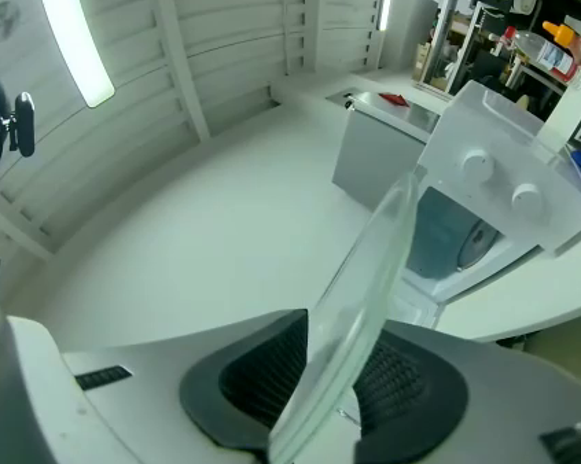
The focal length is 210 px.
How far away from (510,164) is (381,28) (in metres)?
3.479

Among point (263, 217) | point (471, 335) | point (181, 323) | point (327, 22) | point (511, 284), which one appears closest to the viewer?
point (511, 284)

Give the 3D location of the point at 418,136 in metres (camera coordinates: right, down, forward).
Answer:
(0.534, -0.404, 0.714)

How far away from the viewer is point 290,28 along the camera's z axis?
5.400 feet

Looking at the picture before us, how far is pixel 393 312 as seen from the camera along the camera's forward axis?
0.460 m

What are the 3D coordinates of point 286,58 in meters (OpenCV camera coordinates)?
(-0.125, -1.959, 1.916)

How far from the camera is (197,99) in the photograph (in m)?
1.517

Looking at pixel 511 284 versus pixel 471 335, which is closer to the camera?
pixel 511 284

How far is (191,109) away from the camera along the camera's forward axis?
154.5 centimetres

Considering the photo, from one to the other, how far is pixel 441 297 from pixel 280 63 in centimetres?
260.3

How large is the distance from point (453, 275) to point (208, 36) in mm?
2245

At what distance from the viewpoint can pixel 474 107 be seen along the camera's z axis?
6.39 inches

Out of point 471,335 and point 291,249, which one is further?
point 291,249

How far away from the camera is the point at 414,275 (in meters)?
0.485

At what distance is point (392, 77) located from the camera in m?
2.535

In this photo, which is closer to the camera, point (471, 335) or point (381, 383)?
point (381, 383)

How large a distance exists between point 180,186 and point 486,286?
1.824m

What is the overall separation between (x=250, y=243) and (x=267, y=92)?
73.45 inches

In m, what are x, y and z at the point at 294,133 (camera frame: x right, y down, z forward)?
(0.017, -0.881, 1.752)

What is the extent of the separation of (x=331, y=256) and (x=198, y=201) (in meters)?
0.993

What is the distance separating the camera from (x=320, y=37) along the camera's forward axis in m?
1.802

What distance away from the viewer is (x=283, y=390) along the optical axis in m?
0.098

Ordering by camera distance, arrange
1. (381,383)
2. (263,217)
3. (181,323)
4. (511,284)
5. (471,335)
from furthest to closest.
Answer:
(263,217)
(181,323)
(471,335)
(511,284)
(381,383)
